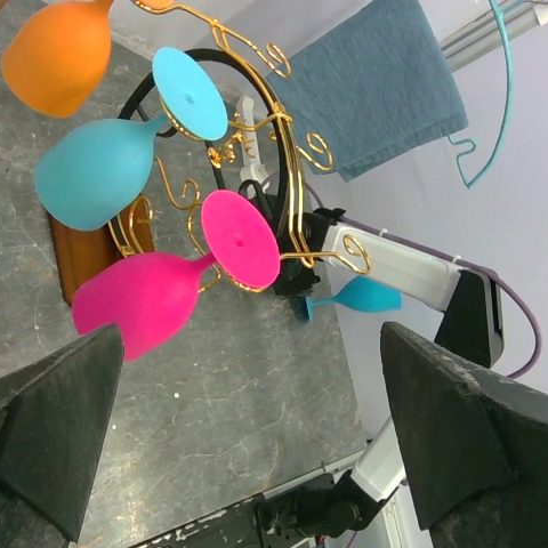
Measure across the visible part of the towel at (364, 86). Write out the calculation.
Actual size ~ 19.6 cm
Opposite edges: (337, 26), (397, 155)
Size in the image = sqrt((397 - 337)**2 + (155 - 26)**2) = 142 px
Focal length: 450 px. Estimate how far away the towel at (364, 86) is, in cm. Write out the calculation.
Distance from the camera = focal length * actual size / size in the image = 450 * 19.6 / 142 = 62.1 cm
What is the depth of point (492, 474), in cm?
7.8
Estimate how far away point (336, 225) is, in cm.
58.1
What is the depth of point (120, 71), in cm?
68.2
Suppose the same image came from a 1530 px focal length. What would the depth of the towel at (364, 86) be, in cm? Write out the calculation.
Distance from the camera = focal length * actual size / size in the image = 1530 * 19.6 / 142 = 211.2 cm
